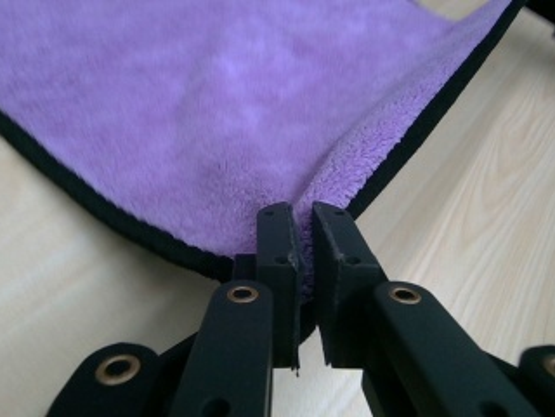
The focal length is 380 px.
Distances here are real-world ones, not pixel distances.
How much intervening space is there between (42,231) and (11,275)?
21 mm

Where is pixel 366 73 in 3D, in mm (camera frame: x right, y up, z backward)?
(66, 99, -280)

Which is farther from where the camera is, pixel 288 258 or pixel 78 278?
pixel 78 278

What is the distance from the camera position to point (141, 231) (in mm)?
156

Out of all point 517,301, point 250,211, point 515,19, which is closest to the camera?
point 250,211

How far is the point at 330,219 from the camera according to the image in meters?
0.10

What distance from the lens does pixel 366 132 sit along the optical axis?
7.15 inches

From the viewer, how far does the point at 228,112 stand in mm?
214

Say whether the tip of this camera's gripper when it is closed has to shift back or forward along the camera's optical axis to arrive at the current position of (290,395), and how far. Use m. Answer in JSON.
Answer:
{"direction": "forward", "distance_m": 0.033}

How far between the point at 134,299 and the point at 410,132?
0.15 metres

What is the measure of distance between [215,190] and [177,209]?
0.02 meters

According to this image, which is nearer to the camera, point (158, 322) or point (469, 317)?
point (158, 322)

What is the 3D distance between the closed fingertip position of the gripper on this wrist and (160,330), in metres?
0.07

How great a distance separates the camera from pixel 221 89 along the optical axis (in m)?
0.22

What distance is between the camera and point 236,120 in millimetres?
212

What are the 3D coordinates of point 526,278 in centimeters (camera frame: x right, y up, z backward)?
(14.2, -4.0, -21.8)

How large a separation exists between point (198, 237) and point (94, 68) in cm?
12.3

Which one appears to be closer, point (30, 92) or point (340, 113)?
point (30, 92)

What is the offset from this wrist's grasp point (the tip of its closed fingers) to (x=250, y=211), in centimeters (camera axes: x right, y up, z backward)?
(-1.9, 0.6, -6.4)

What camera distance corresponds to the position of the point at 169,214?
170 mm

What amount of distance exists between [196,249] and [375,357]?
8.7 centimetres

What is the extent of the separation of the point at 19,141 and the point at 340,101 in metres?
0.18

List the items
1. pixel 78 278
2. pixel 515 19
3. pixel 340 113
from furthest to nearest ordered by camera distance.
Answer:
1. pixel 515 19
2. pixel 340 113
3. pixel 78 278

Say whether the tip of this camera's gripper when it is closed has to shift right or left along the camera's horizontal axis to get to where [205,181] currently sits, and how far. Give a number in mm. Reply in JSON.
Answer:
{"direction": "left", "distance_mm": 42}

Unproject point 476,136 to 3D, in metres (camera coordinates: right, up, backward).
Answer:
(0.150, 0.054, -0.287)

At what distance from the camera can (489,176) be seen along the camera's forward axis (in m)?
0.26

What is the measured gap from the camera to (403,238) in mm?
208
